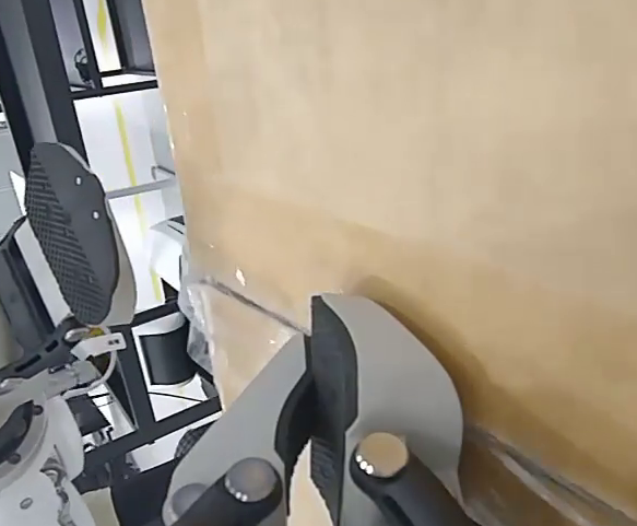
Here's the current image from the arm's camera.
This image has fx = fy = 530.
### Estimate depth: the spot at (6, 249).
around 18.5 centimetres

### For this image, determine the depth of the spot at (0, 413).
around 20.1 centimetres

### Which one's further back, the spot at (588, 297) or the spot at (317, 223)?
the spot at (317, 223)

